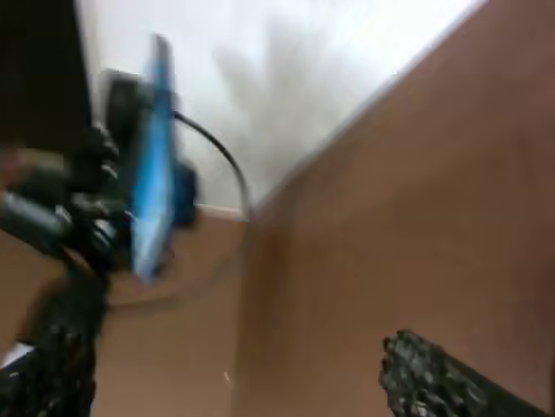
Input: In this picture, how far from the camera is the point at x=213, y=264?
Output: The point at x=213, y=264 lies at roughly 95.9 centimetres from the camera.
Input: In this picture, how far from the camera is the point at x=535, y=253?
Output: The point at x=535, y=253 lies at roughly 28.7 centimetres from the camera.
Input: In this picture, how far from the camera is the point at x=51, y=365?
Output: The point at x=51, y=365 lies at roughly 7.0 centimetres from the camera.
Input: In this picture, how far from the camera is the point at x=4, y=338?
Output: The point at x=4, y=338 lies at roughly 72.6 centimetres from the camera.
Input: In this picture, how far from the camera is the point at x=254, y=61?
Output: The point at x=254, y=61 lies at roughly 46.2 centimetres from the camera.
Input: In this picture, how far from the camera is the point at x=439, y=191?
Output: The point at x=439, y=191 lies at roughly 38.5 centimetres from the camera.
